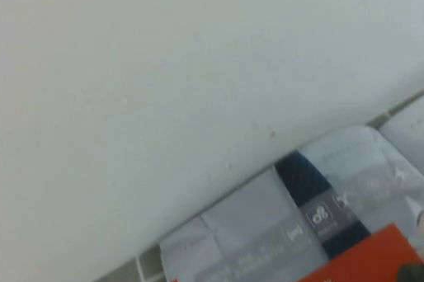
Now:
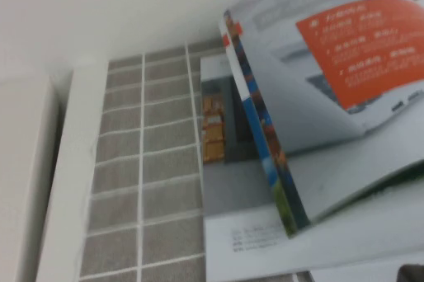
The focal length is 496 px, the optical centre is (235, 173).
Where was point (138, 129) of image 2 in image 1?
out of view
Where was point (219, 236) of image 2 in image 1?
out of view
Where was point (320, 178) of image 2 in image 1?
out of view
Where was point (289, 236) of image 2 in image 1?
out of view
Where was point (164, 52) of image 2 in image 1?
[111, 279]
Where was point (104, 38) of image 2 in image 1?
out of view
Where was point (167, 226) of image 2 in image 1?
out of view
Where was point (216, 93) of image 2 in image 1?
out of view
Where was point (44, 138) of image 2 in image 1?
out of view
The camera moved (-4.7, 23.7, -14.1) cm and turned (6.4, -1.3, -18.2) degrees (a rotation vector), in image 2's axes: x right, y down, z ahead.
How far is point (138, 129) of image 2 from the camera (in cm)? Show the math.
Match in image 1: out of view, so can't triangulate
Estimated depth ≈ 45.2 cm
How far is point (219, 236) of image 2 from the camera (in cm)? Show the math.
Match in image 1: out of view, so can't triangulate
Estimated depth ≈ 33.3 cm
